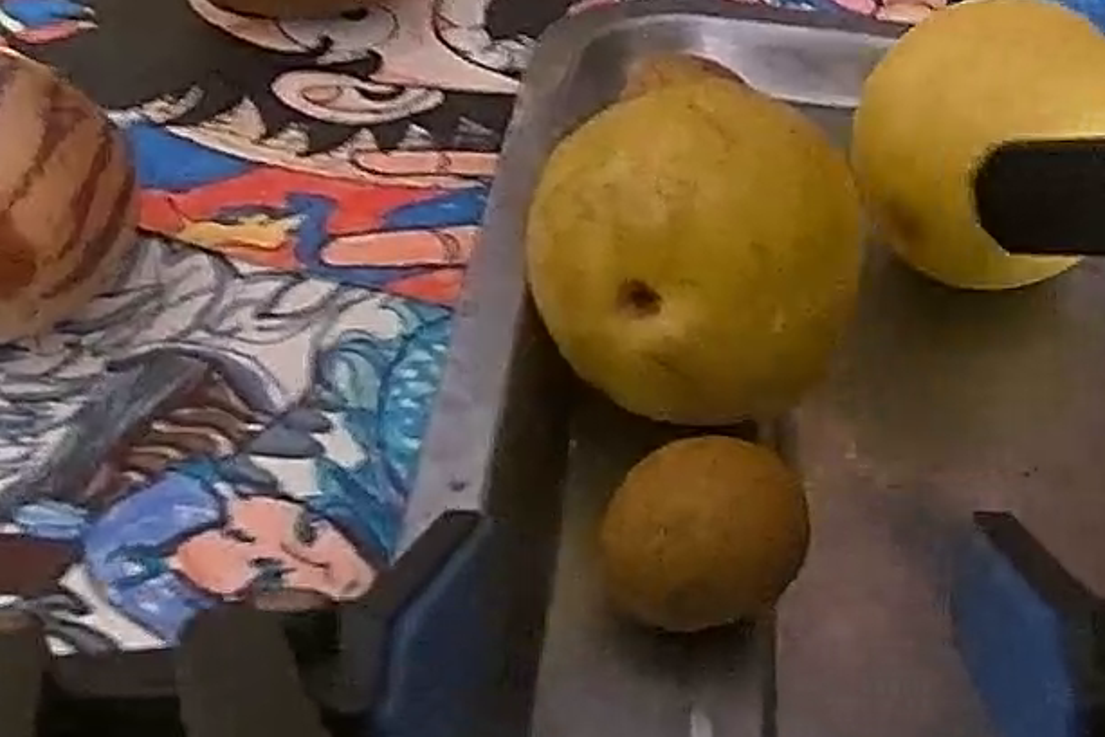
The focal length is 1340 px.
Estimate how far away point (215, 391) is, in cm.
20.5
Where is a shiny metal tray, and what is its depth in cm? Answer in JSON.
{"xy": [1073, 409], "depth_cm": 24.0}
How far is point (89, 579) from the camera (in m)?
0.166
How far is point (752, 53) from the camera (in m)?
0.319
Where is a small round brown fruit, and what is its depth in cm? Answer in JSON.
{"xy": [703, 528], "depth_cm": 18.0}
